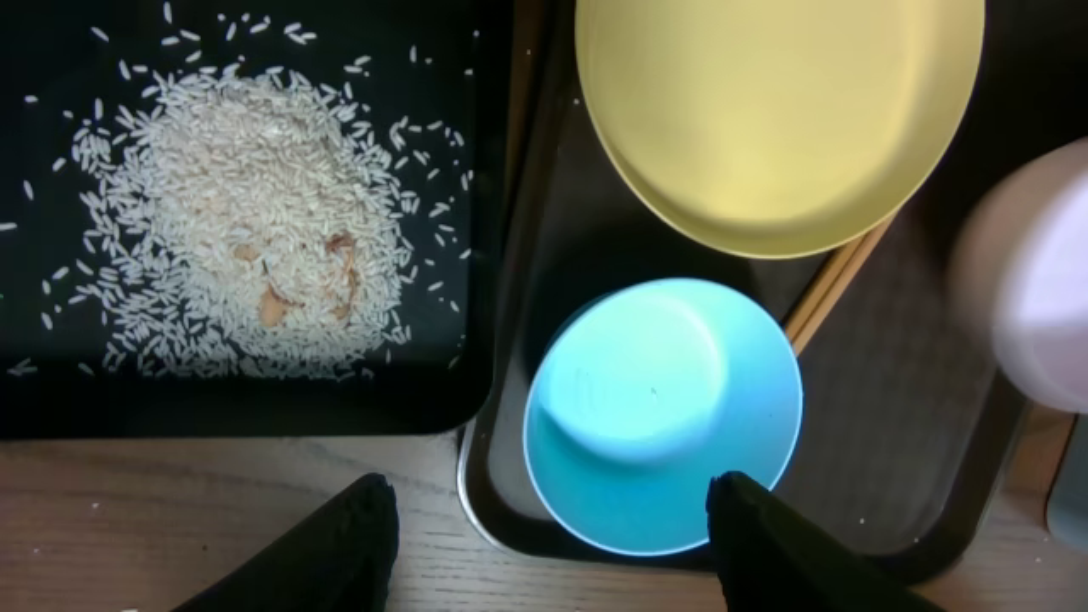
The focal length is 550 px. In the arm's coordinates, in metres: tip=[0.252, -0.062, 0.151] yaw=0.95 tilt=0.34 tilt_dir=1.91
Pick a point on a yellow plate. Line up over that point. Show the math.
Yellow plate: pixel (776, 104)
Going straight down, the gripper lands at: (478, 324)
Gap right in the image ≈ 0.138 m
Gap up in the image ≈ 0.097 m
Image right, in the arm's axes = (cos(yaw), sin(yaw)) = (cos(0.95), sin(0.95)) = (0.582, 0.813)
Image up, in the arm's axes = (-sin(yaw), cos(yaw)) = (-0.813, 0.582)
Move = gap right × image right + gap up × image up = 0.138 × (0.582, 0.813) + 0.097 × (-0.813, 0.582) = (0.001, 0.169) m
Target = tip + move = (0.252, -0.062) + (0.001, 0.169) = (0.253, 0.107) m
Distance to move = √(0.001² + 0.169²) = 0.169 m
Lined up to begin with (within 0.02 m)? 0.169 ≥ 0.02, so no
